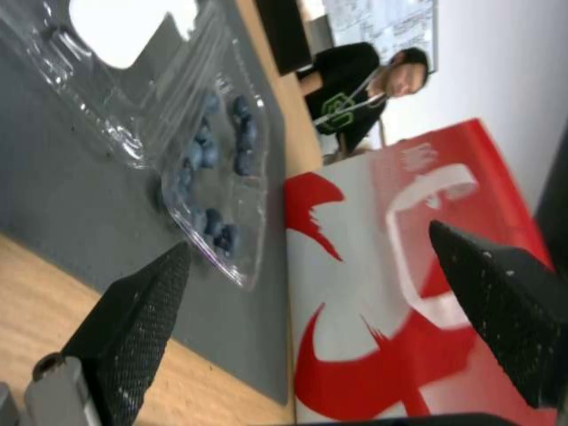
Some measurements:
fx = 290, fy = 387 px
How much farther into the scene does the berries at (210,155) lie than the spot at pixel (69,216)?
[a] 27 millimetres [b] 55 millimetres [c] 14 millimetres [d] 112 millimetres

d

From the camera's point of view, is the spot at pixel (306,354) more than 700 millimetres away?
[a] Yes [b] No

b

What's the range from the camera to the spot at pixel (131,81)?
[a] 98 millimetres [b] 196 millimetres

b

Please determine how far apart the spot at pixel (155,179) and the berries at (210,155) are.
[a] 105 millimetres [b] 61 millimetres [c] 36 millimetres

b

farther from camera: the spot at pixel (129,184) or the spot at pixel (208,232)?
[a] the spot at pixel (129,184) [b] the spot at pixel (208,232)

b

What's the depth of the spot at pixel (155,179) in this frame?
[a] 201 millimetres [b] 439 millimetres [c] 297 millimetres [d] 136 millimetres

a

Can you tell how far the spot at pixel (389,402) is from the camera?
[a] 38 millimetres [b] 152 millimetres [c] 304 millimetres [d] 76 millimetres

c

